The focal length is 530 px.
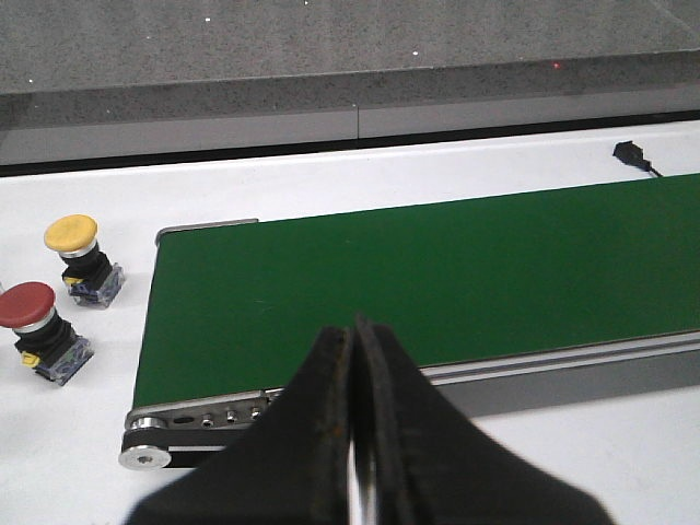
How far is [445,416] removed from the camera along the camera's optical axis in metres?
0.080

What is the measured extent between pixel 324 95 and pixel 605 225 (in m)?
0.305

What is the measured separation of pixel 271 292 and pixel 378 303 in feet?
0.248

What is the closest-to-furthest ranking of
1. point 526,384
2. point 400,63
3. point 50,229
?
point 526,384
point 50,229
point 400,63

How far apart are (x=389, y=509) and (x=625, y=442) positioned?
36.1 centimetres

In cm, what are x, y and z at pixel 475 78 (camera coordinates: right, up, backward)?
(13.1, 16.9, -56.9)

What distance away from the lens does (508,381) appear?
351 mm

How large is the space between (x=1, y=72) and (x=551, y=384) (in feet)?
1.944

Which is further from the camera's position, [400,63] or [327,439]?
[400,63]

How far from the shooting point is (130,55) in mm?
578

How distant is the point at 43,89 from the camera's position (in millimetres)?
529

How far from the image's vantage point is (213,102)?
55.7 cm

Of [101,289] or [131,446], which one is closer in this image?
[131,446]

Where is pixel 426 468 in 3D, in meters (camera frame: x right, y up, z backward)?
(0.009, -0.028, -0.066)

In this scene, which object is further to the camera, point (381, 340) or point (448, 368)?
point (448, 368)

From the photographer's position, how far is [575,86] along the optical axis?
0.594 metres

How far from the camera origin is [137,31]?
622 mm

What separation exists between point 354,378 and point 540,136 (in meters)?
0.577

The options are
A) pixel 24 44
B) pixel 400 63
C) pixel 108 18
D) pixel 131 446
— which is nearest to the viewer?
pixel 131 446

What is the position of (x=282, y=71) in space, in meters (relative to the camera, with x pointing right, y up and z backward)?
(-0.070, 0.170, -0.549)

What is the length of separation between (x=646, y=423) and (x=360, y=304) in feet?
0.702

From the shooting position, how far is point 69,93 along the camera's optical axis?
0.532 metres

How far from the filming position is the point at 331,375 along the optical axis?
0.093 meters
